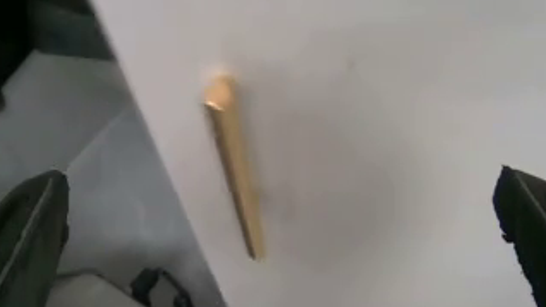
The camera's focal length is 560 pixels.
the camera and the spot at pixel (38, 84) less than 410 millimetres apart? Answer in JSON.
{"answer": false}

the camera and the spot at pixel (18, 103) less than 2000 millimetres apart? Answer in JSON.
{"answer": true}

the camera and the spot at pixel (66, 141) less than 2000 millimetres apart? Answer in JSON.
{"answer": true}

the camera and the spot at pixel (98, 276) less than 360 millimetres apart? Answer in JSON.
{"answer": false}

the camera and the spot at pixel (88, 127) less than 1500 millimetres apart? Answer in JSON.
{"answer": true}

In three-dimensional space, how far apart are the spot at pixel (18, 103) and the spot at pixel (66, 141) (millimeters)? Answer in JSON.
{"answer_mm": 146}

How far apart are the spot at pixel (98, 276) and the spot at pixel (88, 127) in real space, point to point (millimeters)? Answer in JSON.
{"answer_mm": 411}

